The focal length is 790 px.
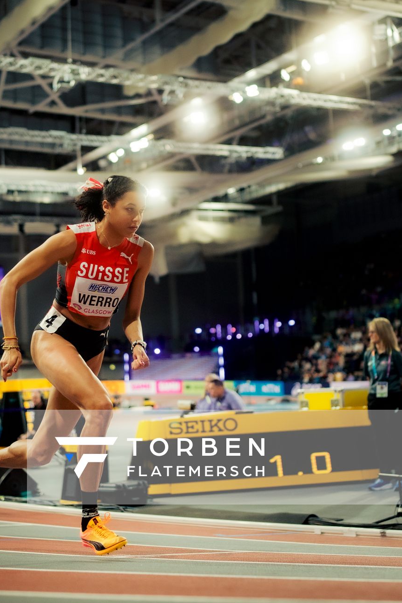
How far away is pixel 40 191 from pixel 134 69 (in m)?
6.96

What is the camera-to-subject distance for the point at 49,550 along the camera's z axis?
13.4ft

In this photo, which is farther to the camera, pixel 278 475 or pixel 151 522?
pixel 278 475

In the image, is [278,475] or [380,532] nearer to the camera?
[380,532]

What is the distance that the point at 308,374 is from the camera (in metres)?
23.5

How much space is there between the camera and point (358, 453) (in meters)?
8.44

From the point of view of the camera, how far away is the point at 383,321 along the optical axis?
8.02 meters

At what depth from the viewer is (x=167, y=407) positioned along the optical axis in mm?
21078

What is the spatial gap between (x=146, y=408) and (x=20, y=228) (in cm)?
1108

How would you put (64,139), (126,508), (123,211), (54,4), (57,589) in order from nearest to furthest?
(57,589), (123,211), (126,508), (54,4), (64,139)

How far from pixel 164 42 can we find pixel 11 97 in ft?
12.5

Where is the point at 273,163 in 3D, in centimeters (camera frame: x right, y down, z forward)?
(182, -349, 1972)

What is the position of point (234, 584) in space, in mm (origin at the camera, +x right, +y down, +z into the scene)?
(114, 978, 2793)

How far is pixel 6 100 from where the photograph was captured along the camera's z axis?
16.6 metres

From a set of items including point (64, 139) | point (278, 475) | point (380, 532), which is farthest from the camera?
point (64, 139)

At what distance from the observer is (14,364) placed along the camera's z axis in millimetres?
3572

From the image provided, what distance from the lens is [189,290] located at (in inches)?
1312

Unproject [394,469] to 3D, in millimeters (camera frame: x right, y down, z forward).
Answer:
(2004, 1737, 8360)

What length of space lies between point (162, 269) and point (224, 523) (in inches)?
815

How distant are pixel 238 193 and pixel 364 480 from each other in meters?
18.9

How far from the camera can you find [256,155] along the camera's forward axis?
63.7ft

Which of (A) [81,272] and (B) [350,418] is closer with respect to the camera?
(A) [81,272]

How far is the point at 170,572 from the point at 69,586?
476 millimetres
